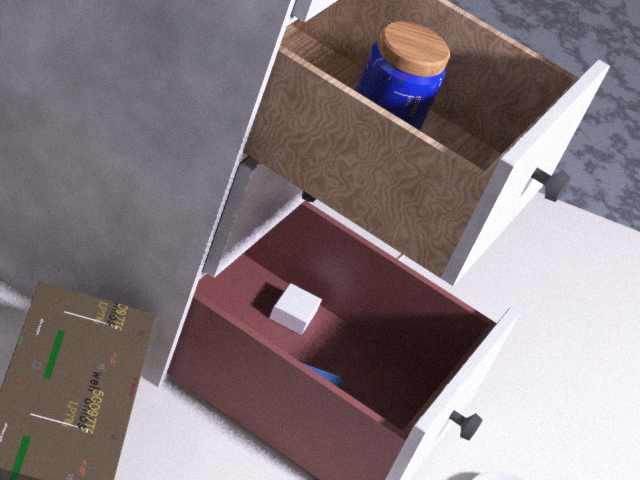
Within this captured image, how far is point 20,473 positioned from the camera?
3.673ft

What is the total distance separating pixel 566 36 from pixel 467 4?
304 mm

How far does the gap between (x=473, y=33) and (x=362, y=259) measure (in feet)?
0.95

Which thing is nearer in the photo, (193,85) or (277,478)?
(193,85)

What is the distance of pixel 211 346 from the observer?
1.30 metres

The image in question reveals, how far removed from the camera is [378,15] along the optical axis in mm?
1285

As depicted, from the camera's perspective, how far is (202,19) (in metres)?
1.11

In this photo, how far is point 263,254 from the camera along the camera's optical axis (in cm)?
149.3

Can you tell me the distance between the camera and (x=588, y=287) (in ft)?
5.47

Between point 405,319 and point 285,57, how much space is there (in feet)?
1.35

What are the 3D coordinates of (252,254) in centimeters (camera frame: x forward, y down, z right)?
(150.1, 1.6, -7.2)

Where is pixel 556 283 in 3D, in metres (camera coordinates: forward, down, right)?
(1.655, 0.051, 0.279)

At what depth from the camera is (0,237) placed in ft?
4.47

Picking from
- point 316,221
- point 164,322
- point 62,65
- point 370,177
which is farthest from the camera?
point 316,221

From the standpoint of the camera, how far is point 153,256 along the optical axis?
126.6 cm

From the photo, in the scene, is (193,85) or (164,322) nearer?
(193,85)

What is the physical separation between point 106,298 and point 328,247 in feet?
0.81
